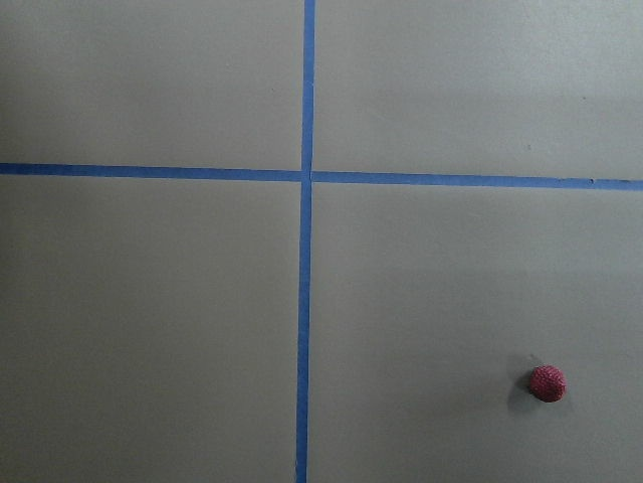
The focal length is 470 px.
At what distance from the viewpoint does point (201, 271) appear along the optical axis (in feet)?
1.344

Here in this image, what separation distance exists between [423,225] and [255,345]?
183 mm

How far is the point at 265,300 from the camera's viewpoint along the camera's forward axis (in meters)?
0.411

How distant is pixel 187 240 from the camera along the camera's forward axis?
41.0cm

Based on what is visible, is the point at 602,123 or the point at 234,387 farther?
the point at 602,123

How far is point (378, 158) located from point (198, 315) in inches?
8.34

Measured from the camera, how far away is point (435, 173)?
1.393ft

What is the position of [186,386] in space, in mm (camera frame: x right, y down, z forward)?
(-117, 123, 404)

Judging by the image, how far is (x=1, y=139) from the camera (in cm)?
40.6

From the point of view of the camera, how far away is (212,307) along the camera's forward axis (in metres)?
0.409

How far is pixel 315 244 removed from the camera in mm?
416

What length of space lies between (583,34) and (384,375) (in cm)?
36.8

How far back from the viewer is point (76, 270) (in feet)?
1.326

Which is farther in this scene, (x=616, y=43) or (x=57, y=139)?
(x=616, y=43)

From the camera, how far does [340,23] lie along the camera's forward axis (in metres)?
0.427

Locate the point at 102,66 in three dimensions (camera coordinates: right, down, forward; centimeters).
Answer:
(-19.4, -15.7, 41.3)

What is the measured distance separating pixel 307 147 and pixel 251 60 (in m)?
0.093

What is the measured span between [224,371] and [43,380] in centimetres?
15.4

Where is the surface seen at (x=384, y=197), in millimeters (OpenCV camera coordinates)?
(56, -42, 421)

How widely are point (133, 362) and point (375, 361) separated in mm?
210
